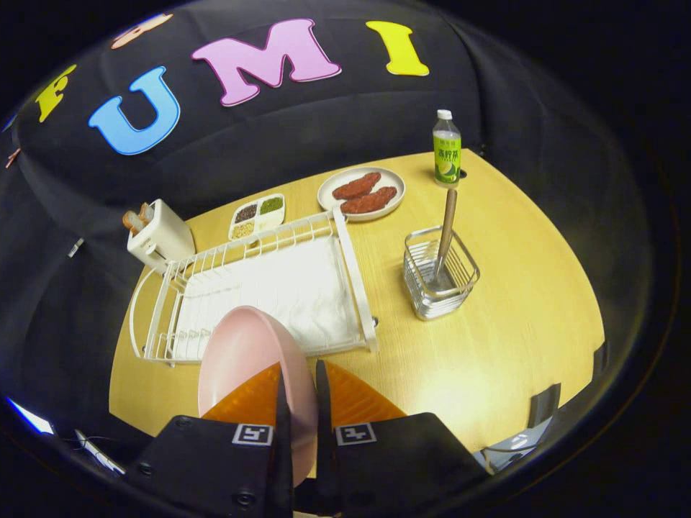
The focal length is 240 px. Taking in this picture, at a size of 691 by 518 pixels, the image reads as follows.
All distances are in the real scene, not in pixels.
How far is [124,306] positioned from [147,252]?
0.633 m

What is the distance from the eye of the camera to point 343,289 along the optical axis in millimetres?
377

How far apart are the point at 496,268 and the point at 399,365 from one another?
0.785ft

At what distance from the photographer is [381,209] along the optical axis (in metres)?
0.456

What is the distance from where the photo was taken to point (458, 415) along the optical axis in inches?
8.20

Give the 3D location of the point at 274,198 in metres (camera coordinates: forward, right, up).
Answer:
(0.601, -0.187, 0.192)

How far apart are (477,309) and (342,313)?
210 mm

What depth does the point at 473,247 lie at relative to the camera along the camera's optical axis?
0.377m

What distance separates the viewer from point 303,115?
0.561 m

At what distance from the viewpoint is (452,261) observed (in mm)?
316

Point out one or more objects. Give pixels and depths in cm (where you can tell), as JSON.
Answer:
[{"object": "pink plate", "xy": [250, 360]}, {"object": "wire basket", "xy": [445, 279]}, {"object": "green-labelled bottle", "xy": [446, 150], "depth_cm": 39.9}, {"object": "round wooden table", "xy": [488, 345], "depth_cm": 26.6}, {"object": "spoon", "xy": [446, 230], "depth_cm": 28.6}, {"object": "white wire dish rack", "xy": [265, 288]}]

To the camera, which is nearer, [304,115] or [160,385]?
[160,385]

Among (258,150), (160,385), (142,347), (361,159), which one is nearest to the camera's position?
(160,385)

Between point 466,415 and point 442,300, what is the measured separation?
18.6cm

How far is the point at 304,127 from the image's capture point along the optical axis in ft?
1.944

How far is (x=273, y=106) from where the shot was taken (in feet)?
1.679

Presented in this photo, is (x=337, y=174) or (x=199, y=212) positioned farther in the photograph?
(x=199, y=212)

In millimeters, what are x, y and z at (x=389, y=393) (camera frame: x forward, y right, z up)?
(259, 66, -198)
